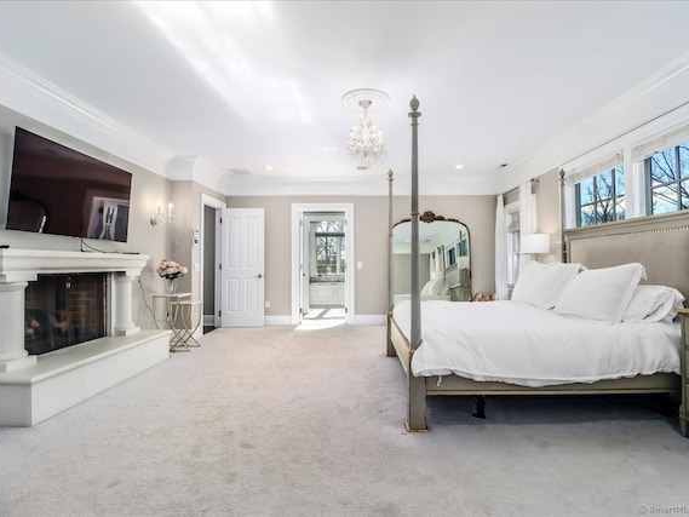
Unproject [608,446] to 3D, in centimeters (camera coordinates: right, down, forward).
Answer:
(154, 109, 204)

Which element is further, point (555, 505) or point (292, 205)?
point (292, 205)

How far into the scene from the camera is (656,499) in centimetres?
157

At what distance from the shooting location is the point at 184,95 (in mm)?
3164

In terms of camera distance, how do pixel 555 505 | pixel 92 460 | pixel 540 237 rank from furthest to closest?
pixel 540 237
pixel 92 460
pixel 555 505

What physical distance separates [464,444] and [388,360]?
183 cm

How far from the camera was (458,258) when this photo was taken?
250 inches

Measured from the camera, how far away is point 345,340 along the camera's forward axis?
16.2 ft

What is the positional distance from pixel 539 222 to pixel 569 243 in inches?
38.9

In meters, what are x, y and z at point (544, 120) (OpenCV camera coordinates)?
(2.07, -1.43, 3.65)

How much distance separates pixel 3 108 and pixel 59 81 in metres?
0.44

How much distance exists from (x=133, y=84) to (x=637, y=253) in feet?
14.3

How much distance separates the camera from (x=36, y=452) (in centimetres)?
213

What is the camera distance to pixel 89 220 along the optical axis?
3504 mm

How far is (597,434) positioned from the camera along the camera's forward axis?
219 cm

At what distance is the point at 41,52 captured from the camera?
2577 mm

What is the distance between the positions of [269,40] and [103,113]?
2.20m

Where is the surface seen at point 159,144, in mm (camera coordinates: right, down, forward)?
(-2255, -1392, 4524)

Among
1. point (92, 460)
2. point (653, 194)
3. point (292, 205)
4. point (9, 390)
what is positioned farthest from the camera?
point (292, 205)

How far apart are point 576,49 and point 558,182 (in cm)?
226

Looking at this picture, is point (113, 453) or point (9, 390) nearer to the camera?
point (113, 453)

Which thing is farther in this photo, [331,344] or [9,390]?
[331,344]

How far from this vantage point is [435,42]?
2.37 m
